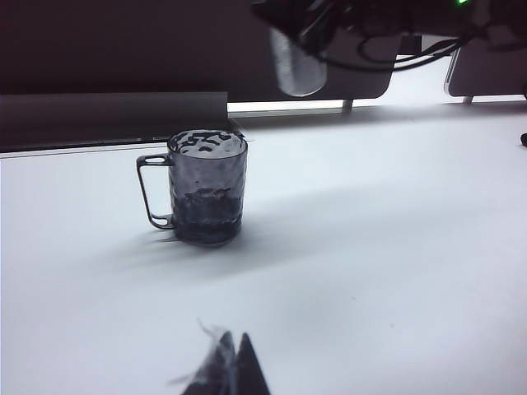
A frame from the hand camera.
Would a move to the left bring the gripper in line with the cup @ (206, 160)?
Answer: Yes
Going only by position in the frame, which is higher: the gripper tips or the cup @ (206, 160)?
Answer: The cup @ (206, 160)
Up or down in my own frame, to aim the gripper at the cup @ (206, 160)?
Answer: Down
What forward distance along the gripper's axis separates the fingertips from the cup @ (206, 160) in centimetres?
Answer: Roughly 24.3cm
